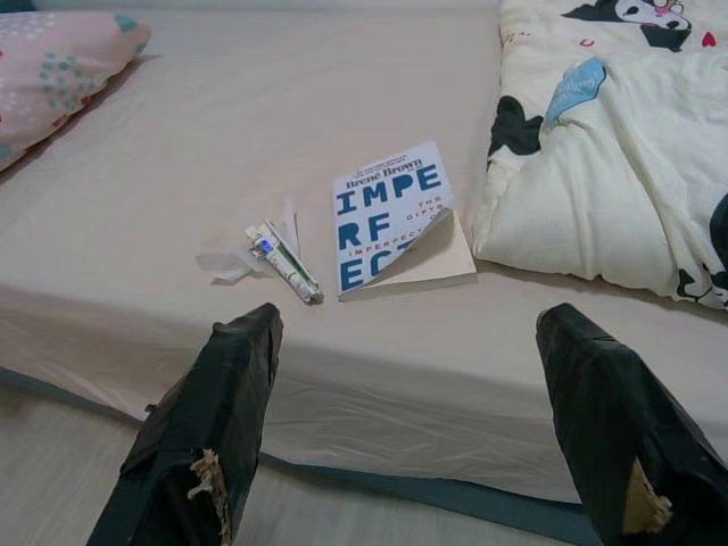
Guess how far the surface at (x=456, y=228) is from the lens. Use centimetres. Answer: 48.8
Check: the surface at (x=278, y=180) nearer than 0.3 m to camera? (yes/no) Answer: no
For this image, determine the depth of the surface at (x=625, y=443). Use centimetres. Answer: 7.0
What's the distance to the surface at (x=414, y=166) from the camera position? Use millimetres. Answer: 557
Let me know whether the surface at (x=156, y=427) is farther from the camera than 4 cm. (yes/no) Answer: yes
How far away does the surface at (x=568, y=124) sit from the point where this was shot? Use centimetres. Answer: 45.6
